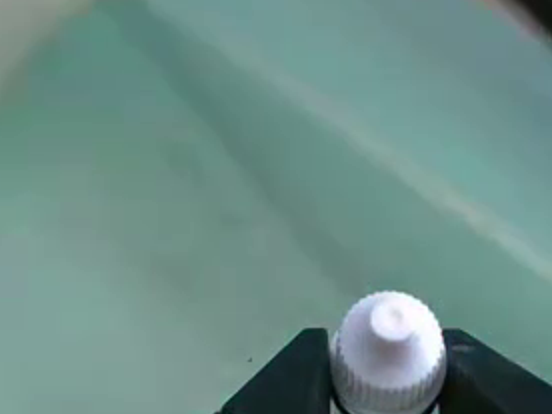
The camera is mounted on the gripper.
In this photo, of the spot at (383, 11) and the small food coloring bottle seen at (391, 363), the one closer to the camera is the small food coloring bottle seen at (391, 363).
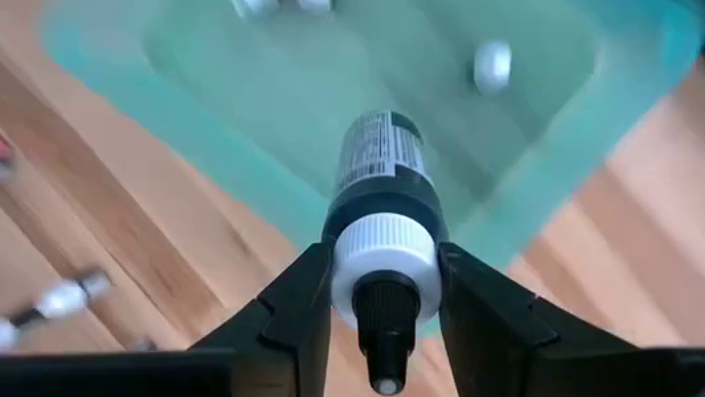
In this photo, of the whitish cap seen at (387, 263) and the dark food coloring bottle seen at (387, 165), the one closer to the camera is the whitish cap.
